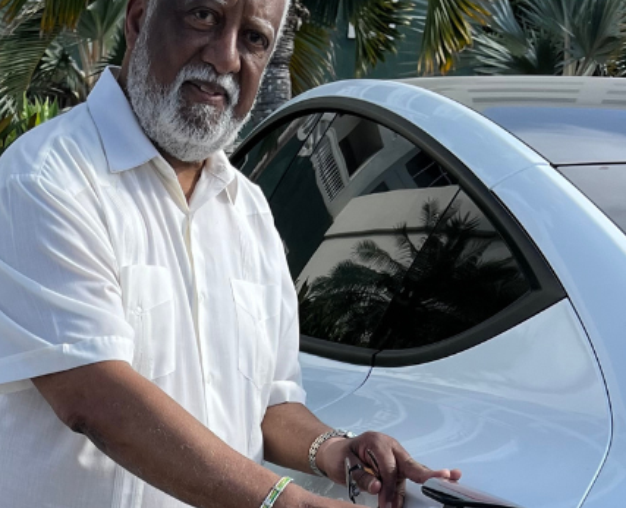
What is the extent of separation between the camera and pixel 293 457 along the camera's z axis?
1877 millimetres

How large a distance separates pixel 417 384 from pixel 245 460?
1.27ft

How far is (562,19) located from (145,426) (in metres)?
12.6

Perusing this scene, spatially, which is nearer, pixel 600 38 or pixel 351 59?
pixel 600 38

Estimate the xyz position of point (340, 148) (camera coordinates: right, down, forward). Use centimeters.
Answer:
(6, -22, 252)

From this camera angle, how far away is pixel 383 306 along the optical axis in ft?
6.72

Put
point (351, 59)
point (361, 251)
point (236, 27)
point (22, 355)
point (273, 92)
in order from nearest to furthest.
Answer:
point (22, 355)
point (236, 27)
point (361, 251)
point (273, 92)
point (351, 59)

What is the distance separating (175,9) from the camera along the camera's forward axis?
6.06 ft

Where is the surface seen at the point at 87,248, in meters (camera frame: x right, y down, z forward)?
(-0.31, -0.01, 1.63)

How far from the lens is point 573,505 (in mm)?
1307

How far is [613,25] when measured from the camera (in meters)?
13.2

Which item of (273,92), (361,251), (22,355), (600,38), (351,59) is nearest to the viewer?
(22,355)

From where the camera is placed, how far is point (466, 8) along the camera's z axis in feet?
25.9

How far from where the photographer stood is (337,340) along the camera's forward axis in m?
2.17

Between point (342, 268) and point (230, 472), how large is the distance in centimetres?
81

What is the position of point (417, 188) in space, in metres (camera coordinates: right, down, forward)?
(0.18, -0.12, 2.10)

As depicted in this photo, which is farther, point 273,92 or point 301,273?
point 273,92

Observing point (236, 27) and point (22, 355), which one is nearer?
point (22, 355)

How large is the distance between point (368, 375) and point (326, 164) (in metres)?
0.72

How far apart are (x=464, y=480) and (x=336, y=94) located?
4.23ft

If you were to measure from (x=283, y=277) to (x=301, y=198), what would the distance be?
2.15ft

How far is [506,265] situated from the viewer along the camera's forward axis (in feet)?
5.74

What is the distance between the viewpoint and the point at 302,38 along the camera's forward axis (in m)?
9.41
